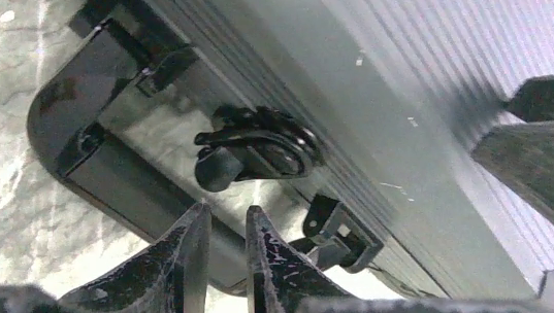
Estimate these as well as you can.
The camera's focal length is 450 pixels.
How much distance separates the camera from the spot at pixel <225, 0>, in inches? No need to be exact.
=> Depth: 4 in.
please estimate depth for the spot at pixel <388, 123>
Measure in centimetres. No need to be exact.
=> About 13 cm from the camera.
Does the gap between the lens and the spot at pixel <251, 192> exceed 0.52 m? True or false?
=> false
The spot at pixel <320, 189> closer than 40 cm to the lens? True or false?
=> true
